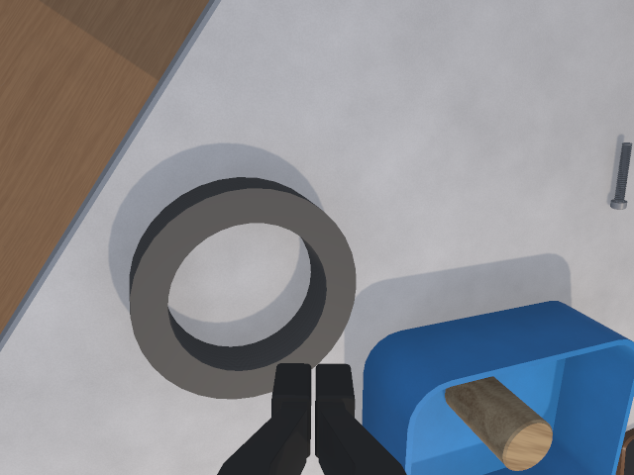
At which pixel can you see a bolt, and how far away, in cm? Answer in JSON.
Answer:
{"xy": [622, 178], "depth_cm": 32.4}

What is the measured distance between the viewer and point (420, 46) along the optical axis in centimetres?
25.7

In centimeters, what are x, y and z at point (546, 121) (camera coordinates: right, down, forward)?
(13.3, -6.7, 29.8)

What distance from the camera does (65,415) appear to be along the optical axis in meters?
0.254

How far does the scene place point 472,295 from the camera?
1.051ft

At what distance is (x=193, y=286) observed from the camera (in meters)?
0.256

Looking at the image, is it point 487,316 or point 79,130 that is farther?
point 79,130

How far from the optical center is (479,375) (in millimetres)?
268

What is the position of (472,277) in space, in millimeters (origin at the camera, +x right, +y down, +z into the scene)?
(95, 25, 316)

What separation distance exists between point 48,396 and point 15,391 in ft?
0.047

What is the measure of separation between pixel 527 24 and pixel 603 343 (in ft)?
0.601

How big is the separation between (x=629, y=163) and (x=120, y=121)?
89.7 cm

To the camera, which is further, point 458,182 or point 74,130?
point 74,130

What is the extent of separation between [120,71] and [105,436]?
2.790 feet

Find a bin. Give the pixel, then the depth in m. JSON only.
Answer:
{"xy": [492, 347], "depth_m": 0.291}

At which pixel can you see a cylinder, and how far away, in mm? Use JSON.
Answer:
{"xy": [501, 422], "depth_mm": 288}

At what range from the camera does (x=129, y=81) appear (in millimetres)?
972

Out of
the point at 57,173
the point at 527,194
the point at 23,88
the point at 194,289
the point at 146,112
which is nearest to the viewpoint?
the point at 146,112

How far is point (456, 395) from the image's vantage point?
1.056ft

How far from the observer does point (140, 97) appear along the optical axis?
3.238 ft
